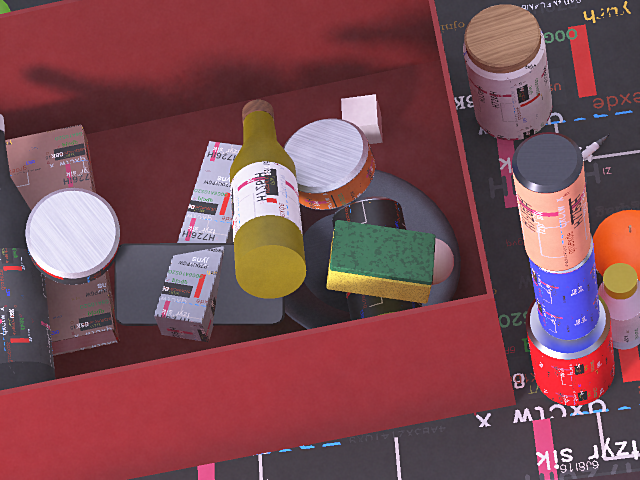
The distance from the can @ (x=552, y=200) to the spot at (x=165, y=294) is 0.44 m.
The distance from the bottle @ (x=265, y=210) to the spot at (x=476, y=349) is 0.22 m.
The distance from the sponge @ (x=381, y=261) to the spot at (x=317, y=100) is 0.36 m.
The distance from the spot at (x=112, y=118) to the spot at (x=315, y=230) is 0.28 m.
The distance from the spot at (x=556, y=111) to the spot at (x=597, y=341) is 0.33 m.
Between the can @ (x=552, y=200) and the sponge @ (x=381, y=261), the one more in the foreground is the can.
